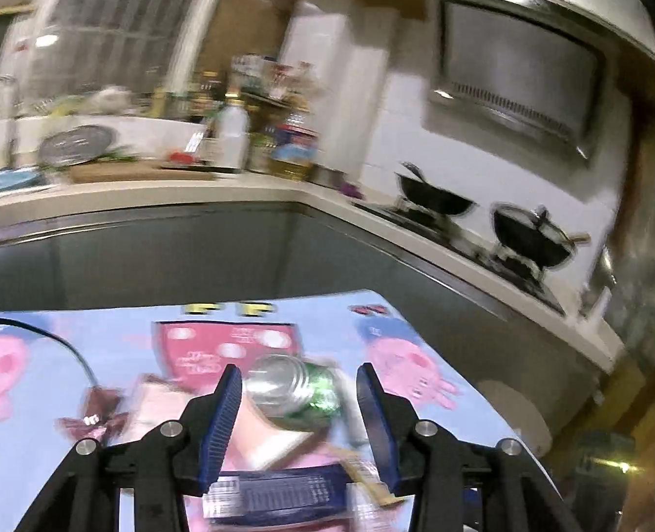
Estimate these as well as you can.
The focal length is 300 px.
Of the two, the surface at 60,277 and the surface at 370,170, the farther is the surface at 370,170.
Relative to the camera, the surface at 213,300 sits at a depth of 34.2 in.
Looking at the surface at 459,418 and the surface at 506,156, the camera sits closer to the surface at 459,418.
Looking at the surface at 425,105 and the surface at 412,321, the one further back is the surface at 425,105.
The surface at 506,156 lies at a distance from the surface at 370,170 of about 25.9 in.
